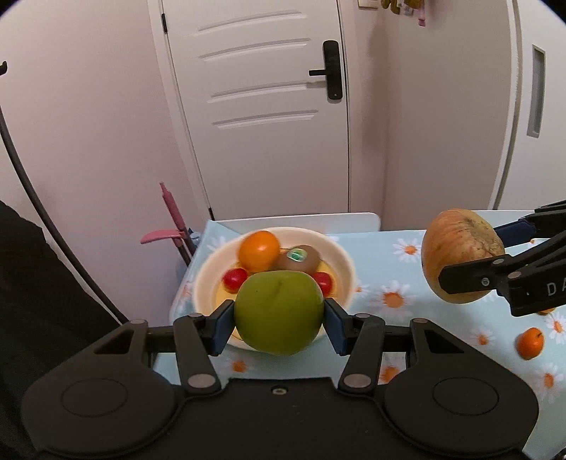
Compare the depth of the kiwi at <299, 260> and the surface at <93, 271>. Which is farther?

surface at <93, 271>

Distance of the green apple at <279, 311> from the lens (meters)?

0.124

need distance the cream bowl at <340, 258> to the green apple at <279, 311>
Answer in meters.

0.230

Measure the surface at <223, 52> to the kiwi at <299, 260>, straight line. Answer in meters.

1.083

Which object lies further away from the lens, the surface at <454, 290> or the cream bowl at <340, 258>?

cream bowl at <340, 258>

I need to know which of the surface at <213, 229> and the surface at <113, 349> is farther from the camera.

surface at <213, 229>

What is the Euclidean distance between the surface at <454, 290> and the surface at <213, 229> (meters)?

0.341

